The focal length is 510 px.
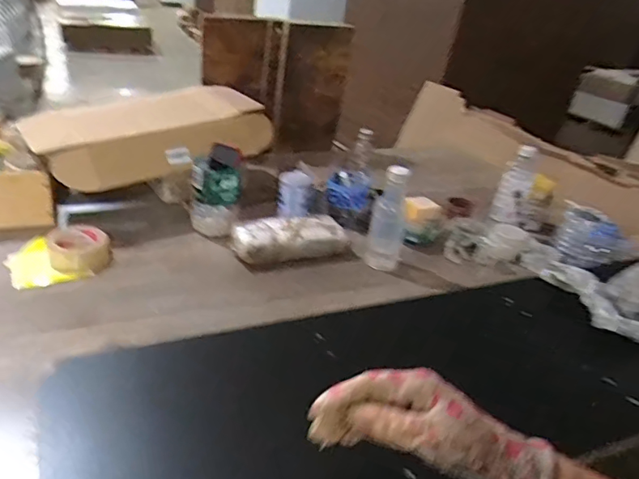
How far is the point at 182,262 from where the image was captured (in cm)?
102.6

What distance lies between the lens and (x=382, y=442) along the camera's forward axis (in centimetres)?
36.8

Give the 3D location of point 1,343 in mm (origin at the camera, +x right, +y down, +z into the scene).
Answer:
(-473, 155, 723)

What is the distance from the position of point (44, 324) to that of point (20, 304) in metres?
0.071

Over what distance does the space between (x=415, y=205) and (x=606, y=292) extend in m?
0.559

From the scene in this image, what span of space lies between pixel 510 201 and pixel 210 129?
77.0 cm

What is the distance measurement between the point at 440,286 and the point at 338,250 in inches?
9.03

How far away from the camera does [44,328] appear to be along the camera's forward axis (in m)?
0.776

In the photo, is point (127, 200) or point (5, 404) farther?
point (127, 200)

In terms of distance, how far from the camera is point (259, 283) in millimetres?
1008

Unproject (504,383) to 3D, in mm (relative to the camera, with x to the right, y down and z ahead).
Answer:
(249, 195, 702)

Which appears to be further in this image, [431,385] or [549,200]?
[549,200]

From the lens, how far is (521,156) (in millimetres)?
1312

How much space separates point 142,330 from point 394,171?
0.565 metres

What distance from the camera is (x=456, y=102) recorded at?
2130 mm

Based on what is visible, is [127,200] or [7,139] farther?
[127,200]

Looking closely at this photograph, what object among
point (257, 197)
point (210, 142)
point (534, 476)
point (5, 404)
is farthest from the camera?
point (257, 197)

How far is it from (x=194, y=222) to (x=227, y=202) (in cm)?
9.6

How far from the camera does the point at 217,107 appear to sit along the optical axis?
1248 mm

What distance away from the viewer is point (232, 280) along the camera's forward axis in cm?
100.5

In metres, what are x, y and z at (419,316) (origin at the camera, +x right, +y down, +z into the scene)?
(0.139, 0.108, 0.715)

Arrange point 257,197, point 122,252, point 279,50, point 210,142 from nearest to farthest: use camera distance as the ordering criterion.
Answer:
point 122,252, point 210,142, point 257,197, point 279,50

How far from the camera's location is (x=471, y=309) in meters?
0.731
